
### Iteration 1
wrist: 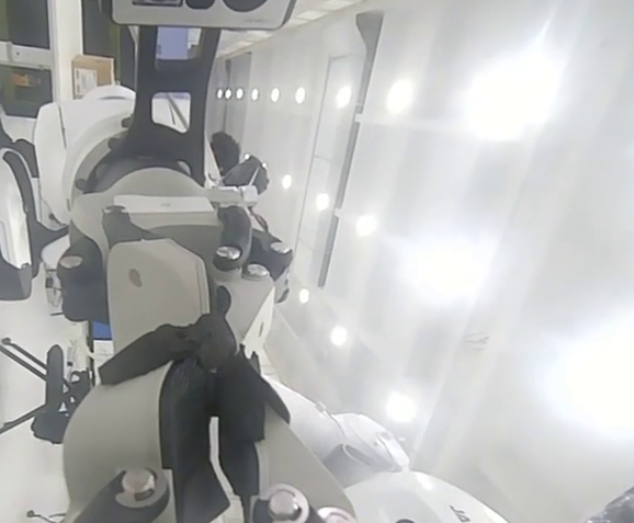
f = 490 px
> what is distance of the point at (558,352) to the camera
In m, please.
approximately 4.75 m
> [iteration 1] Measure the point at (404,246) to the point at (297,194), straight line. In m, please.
approximately 2.02 m
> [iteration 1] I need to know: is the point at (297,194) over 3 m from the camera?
yes

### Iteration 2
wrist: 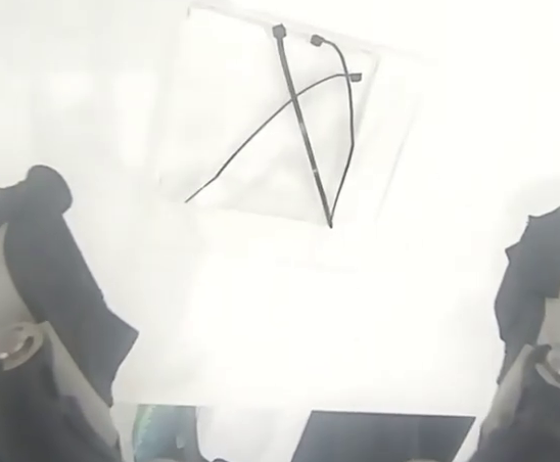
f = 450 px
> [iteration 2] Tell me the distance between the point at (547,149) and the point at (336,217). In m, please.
approximately 0.12 m
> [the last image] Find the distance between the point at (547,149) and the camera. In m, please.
approximately 0.24 m
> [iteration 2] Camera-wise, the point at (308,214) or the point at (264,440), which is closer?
the point at (308,214)
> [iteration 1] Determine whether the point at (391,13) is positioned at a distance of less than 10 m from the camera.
yes
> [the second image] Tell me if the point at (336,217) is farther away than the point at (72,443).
yes
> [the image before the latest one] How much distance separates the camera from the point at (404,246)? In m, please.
approximately 6.21 m
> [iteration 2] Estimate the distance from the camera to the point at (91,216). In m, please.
approximately 0.21 m
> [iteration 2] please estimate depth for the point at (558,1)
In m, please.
approximately 0.21 m
